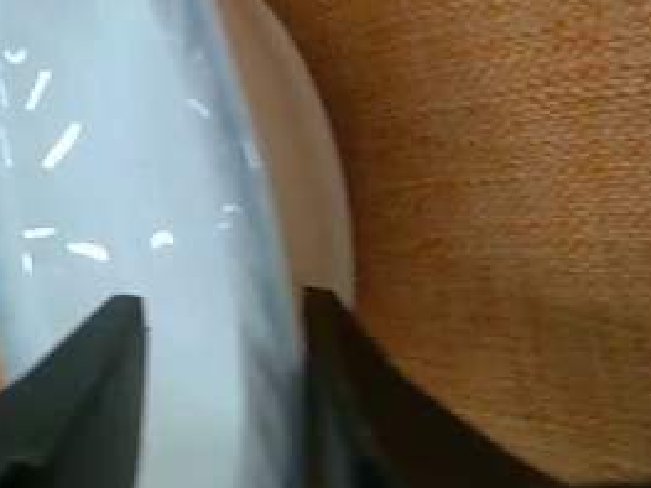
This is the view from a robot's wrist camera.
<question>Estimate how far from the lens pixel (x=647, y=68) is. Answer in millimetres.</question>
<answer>126 millimetres</answer>
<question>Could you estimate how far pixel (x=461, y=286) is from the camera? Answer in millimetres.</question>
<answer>162 millimetres</answer>
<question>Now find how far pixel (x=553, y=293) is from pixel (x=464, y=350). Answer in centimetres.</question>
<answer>2.3 centimetres</answer>
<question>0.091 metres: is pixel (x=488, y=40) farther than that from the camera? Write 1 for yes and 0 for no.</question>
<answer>1</answer>
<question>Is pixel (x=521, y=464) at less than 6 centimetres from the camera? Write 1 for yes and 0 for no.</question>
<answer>0</answer>
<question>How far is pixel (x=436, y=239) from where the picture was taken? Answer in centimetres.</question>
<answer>16.3 centimetres</answer>
